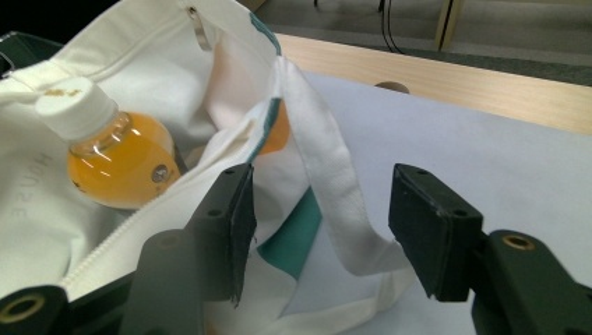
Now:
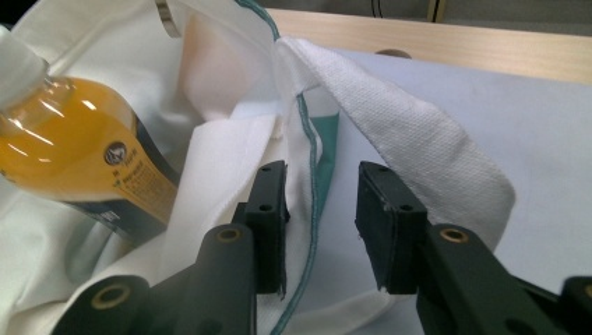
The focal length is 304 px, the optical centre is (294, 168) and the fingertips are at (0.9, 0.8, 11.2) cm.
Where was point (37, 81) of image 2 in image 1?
[110, 119]
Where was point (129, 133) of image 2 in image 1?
[169, 156]
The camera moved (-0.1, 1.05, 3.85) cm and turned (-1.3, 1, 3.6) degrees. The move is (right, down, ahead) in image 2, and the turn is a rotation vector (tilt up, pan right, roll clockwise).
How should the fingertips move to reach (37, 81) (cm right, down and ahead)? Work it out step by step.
Same point in image 1: (110, 119)
Lens distortion: small
Corrected for the turn = (110, 119) rotated by (1.3, -1, -3.6) degrees = (99, 123)
Parallax in x = 99 - 37 = 62 px
Pixels from centre = 99 - 294 = -195 px
Depth = (focal length × move right - pixels from centre × move ahead) / parallax = (304 × (-0.1) - (-195) × 3.85) / 62 = (-30.4 - (-750.75)) / 62 = 720.35 / 62 = 11.6 cm
Right of the camera = (x - centre x) × depth / focal length = (37 - 294) × 11.6 / 304 = -9.8 cm
Down from the camera = (y - centre y) × depth / focal length = (81 - 168) × 11.6 / 304 = -3.3 cm
From the fingertips = (right, down, depth) - fingertips = (-9.8, -3.3, 11.6) - (0.9, 0.8, 11.2) = (-10.7, -4.1, 0.4) cm
Is that point where the fingertips would close? no
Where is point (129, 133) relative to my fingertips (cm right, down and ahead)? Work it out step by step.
Same point in image 1: (169, 156)
Lens distortion: small
Corrected for the turn = (169, 156) rotated by (1.3, -1, -3.6) degrees = (162, 157)
Parallax in x = 162 - 129 = 33 px
Pixels from centre = 162 - 294 = -132 px
Depth = (focal length × move right - pixels from centre × move ahead) / parallax = (304 × (-0.1) - (-132) × 3.85) / 33 = (-30.4 - (-508.2)) / 33 = 477.8 / 33 = 14.5 cm
Right of the camera = (x - centre x) × depth / focal length = (129 - 294) × 14.5 / 304 = -7.9 cm
Down from the camera = (y - centre y) × depth / focal length = (133 - 168) × 14.5 / 304 = -1.7 cm
From the fingertips = (right, down, depth) - fingertips = (-7.9, -1.7, 14.5) - (0.9, 0.8, 11.2) = (-8.8, -2.5, 3.3) cm
Is that point where the fingertips would close? no
